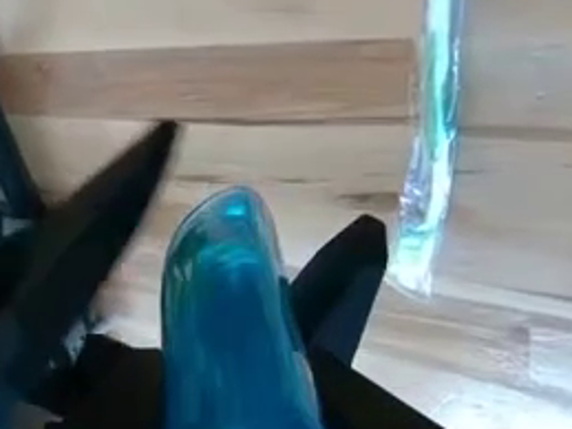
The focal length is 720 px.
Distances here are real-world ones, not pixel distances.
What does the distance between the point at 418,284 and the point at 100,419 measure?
31.2cm

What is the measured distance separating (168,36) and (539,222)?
0.646 feet

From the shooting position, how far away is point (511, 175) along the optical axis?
1.031 feet

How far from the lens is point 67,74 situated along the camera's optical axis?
42.6 cm

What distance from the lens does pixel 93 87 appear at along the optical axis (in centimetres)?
42.0

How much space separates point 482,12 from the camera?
0.929 feet

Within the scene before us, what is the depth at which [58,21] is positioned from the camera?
1.325ft

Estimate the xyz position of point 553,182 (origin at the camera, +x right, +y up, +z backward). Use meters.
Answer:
(0.106, 0.012, -0.307)

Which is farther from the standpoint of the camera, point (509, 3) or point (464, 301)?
point (464, 301)

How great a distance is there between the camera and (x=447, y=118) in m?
0.315

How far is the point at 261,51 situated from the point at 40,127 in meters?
0.199

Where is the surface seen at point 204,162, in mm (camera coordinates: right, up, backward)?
(-48, 29, -408)

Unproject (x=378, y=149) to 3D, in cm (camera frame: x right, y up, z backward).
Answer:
(4.1, 2.9, -34.1)

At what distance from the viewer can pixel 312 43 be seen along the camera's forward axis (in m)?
0.328

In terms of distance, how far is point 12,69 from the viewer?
45.3 centimetres

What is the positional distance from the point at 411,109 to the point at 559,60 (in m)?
0.063

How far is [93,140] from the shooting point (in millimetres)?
449

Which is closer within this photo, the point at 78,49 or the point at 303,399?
the point at 303,399

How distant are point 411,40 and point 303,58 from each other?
5.3 cm

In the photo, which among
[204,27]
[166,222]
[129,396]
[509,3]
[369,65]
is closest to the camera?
[129,396]

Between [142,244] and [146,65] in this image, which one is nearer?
[146,65]

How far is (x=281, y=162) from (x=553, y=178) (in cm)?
13.1

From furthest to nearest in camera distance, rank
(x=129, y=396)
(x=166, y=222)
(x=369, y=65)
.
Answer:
(x=166, y=222) > (x=369, y=65) > (x=129, y=396)
